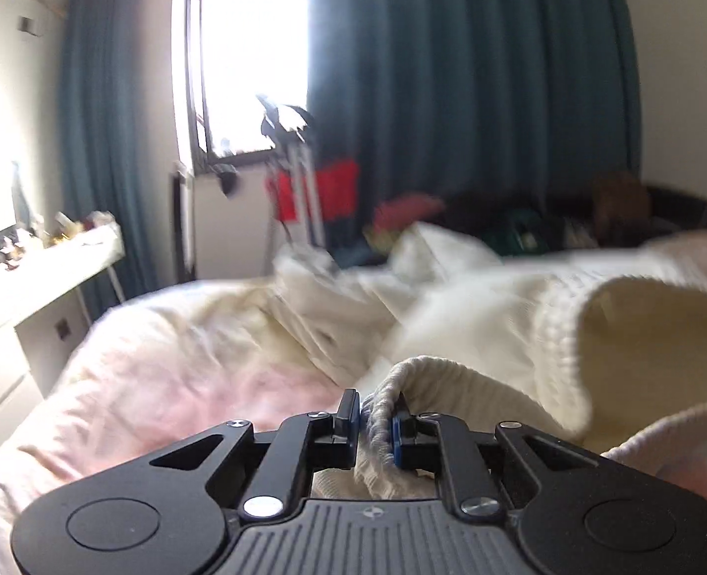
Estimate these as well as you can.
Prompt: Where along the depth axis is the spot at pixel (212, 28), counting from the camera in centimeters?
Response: About 147 cm

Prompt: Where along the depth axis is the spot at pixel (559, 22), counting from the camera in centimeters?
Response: About 129 cm

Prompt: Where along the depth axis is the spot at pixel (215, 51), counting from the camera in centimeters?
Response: About 153 cm

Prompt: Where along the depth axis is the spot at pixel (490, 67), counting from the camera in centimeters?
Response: About 141 cm

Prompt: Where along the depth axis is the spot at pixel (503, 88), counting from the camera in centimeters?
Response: About 143 cm

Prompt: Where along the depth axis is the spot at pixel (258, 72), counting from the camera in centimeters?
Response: About 158 cm

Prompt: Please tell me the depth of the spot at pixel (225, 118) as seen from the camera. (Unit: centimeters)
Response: About 167 cm

